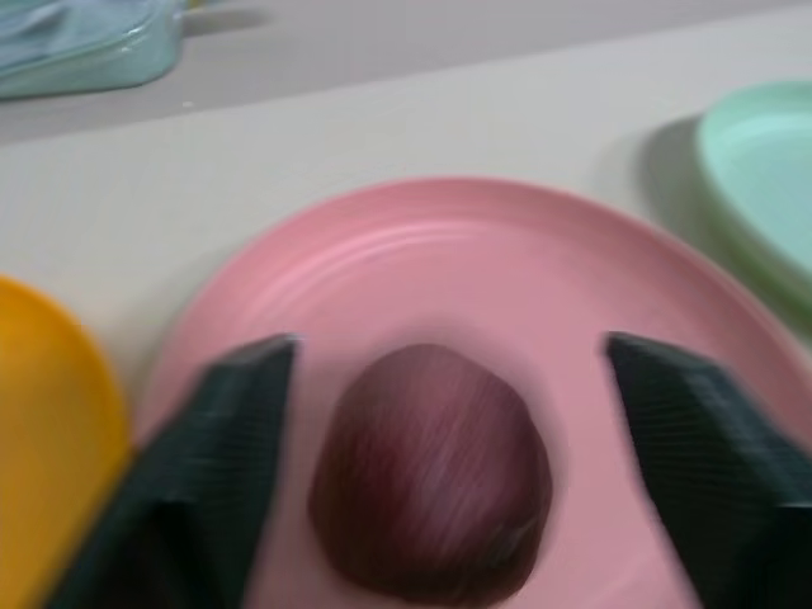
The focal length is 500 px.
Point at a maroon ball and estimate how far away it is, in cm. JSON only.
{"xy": [433, 489], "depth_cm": 9.8}
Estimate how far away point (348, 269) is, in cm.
19.3
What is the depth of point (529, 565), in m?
0.11
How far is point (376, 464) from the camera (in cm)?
10.2
